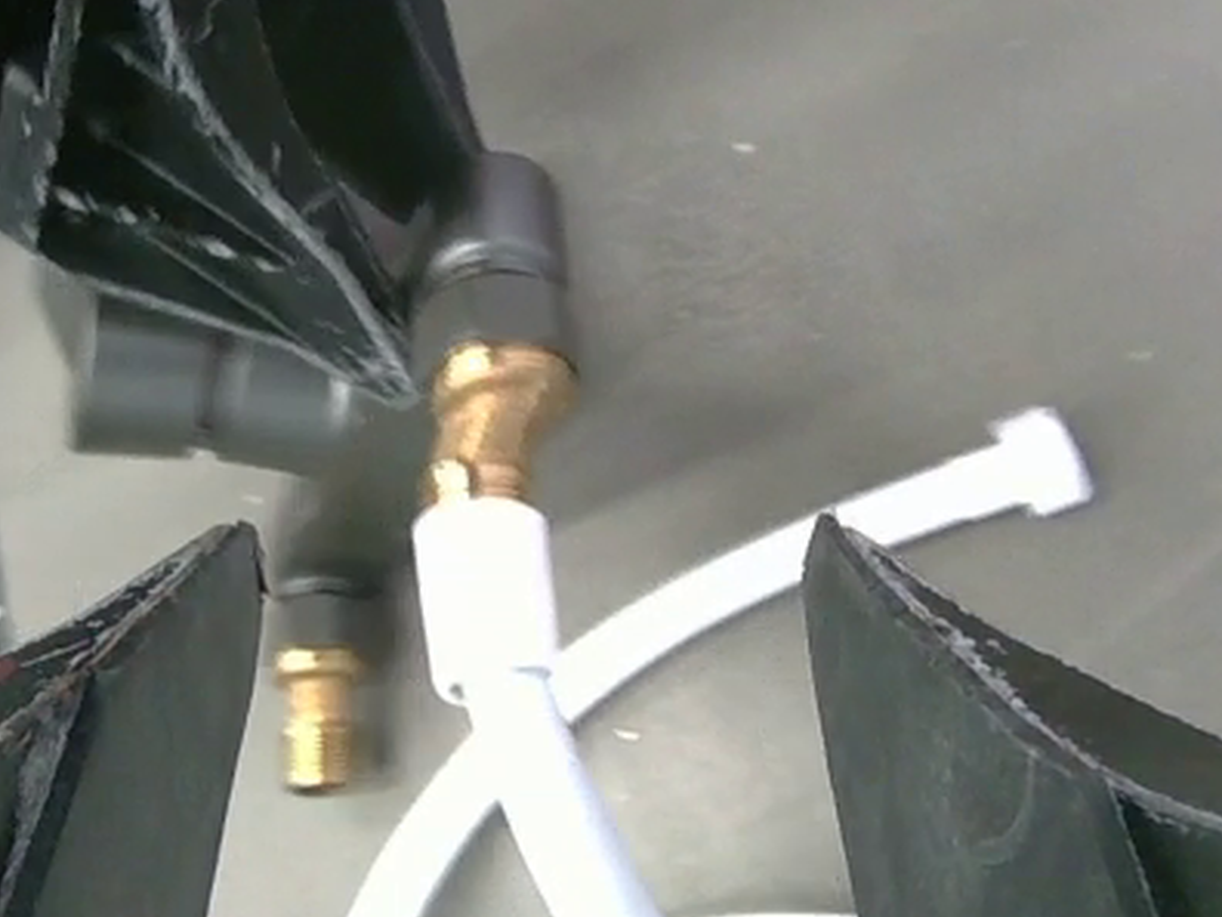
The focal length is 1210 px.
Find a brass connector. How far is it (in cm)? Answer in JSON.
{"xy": [495, 396], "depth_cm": 21.0}
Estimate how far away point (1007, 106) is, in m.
0.329
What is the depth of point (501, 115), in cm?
38.9
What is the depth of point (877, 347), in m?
0.323
